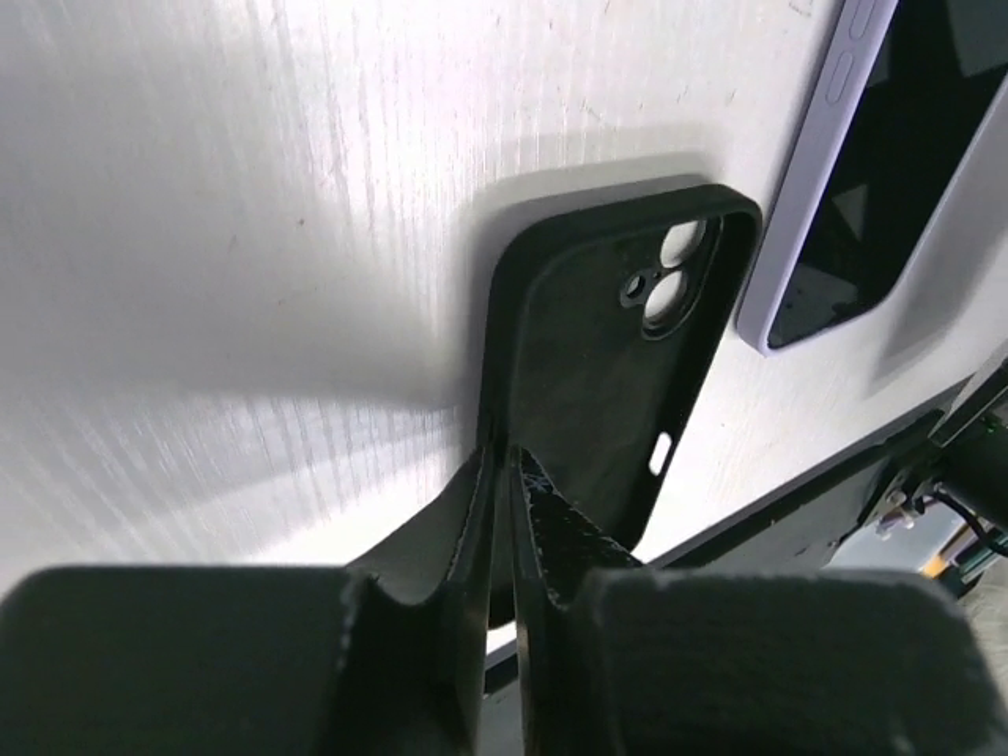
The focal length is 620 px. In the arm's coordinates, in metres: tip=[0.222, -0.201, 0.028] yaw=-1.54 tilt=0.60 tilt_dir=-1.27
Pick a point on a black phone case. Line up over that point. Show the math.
Black phone case: pixel (586, 381)
Spot straight below the gripper: (488, 443)
Error right in the picture ≈ 0.034 m
Error up in the picture ≈ 0.000 m
Picture right, in the arm's axes = (cos(yaw), sin(yaw)) = (cos(-1.54), sin(-1.54)) = (0.031, -1.000)
Picture up, in the arm's axes = (-sin(yaw), cos(yaw)) = (1.000, 0.031)
Move = error right × picture right + error up × picture up = 0.034 × (0.031, -1.000) + 0.000 × (1.000, 0.031) = (0.001, -0.034) m
Goal = tip + move = (0.222, -0.201) + (0.001, -0.034) = (0.223, -0.235) m
Length of the move = √(0.001² + (-0.034)²) = 0.034 m
Lined up before moving (within 0.02 m)? 0.034 ≥ 0.02, so no
